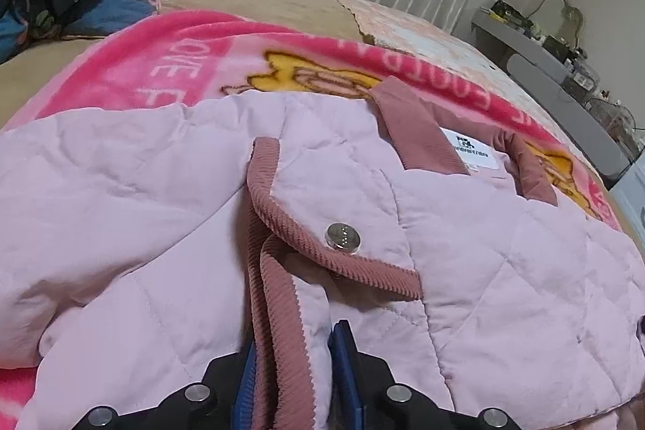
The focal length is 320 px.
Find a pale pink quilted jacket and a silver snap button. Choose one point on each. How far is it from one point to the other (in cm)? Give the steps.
Pale pink quilted jacket: pixel (128, 214), depth ~ 12.5 cm
Silver snap button: pixel (343, 237), depth ~ 12.7 cm
Difference in the image plane ~ 9.1 cm
Depth difference = 12.7 - 12.5 = 0.2 cm
Straight-line distance = sqrt(difference in the image plane**2 + depth difference**2) = sqrt(9.1**2 + 0.2**2) = 9.1 cm
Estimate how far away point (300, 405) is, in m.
0.086
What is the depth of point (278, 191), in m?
0.134
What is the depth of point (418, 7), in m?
1.833
